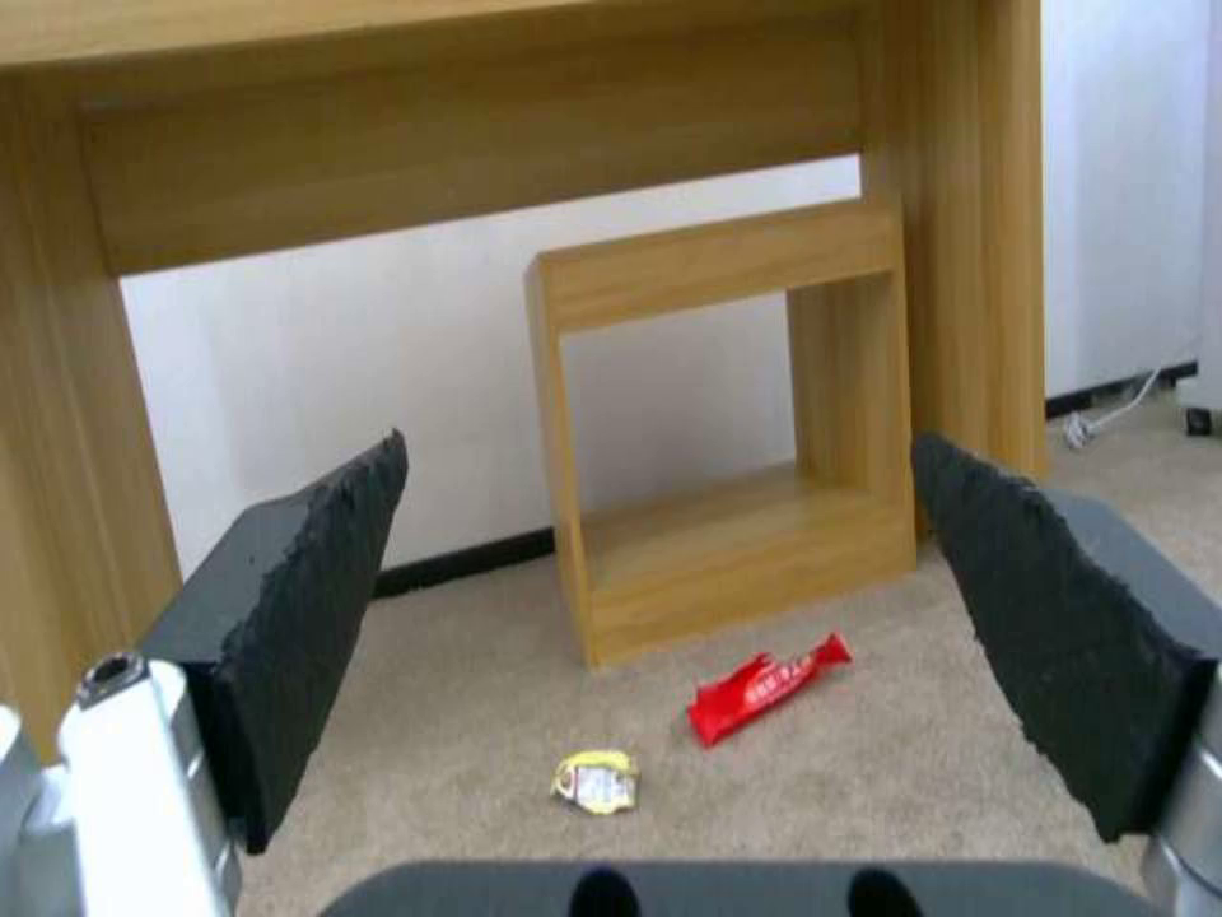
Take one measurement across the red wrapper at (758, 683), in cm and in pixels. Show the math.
True size ≈ 22.2 cm
Endpoints: (692, 723), (838, 635)
Size in the image = √((838 − 692)² + (723 − 635)²) = 170 px
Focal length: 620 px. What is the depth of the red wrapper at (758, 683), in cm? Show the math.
Distance = focal length × true size / size in the image = 620 × 22.2 / 170 = 81.0 cm
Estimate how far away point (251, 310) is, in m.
1.235
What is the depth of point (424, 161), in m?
1.013
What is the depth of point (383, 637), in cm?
117.6
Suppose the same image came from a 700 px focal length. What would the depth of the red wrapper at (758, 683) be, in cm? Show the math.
Distance = focal length × true size / size in the image = 700 × 22.2 / 170 = 91.4 cm
